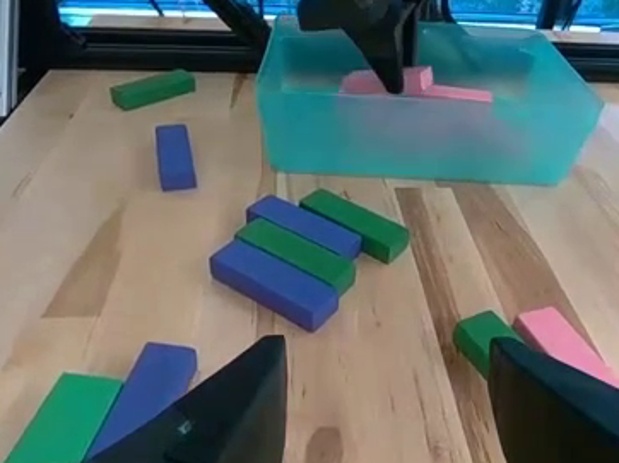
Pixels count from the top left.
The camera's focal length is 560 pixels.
### Suppose the picture were reflected as in a mirror. Where would the gripper sit relative to the purple block seen at (x=291, y=291), left or right?
left

### If a detector's box for the purple block seen at (x=291, y=291) landed squarely on the green block seen at (x=385, y=236), is the box displaced to the right or left of where it belongs?
right

